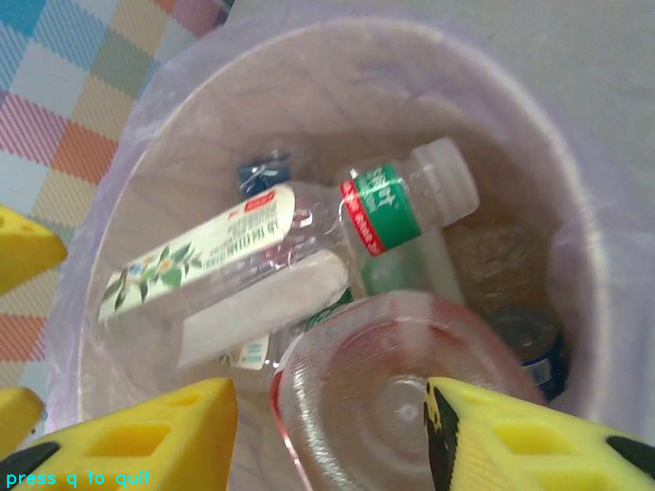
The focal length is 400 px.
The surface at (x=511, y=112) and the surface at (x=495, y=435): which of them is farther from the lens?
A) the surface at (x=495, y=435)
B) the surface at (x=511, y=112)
B) the surface at (x=511, y=112)
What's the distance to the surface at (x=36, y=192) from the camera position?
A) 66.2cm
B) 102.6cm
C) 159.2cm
A) 66.2cm
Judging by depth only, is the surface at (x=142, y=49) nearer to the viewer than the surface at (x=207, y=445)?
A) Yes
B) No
B) No
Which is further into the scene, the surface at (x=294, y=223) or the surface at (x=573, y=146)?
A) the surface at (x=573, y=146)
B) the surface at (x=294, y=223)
B) the surface at (x=294, y=223)
